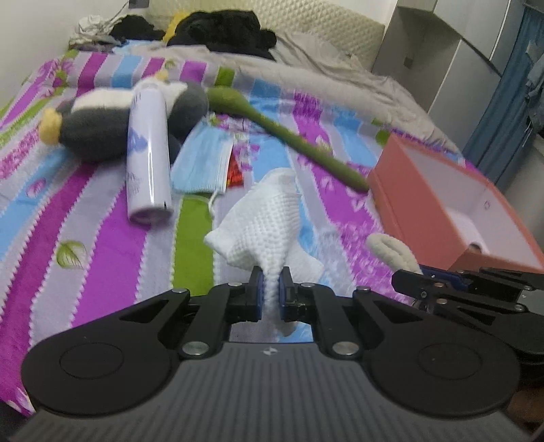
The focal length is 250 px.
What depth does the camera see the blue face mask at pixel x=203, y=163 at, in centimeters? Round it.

about 38 centimeters

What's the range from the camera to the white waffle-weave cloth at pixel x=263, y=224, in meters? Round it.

about 0.16 meters

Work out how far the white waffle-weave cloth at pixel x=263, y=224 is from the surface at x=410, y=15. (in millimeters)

about 2359 millimeters

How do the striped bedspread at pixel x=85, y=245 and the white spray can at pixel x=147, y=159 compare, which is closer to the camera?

the striped bedspread

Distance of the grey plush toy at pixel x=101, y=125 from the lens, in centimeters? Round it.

about 28 centimeters

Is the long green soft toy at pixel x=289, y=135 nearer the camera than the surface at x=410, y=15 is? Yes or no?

yes

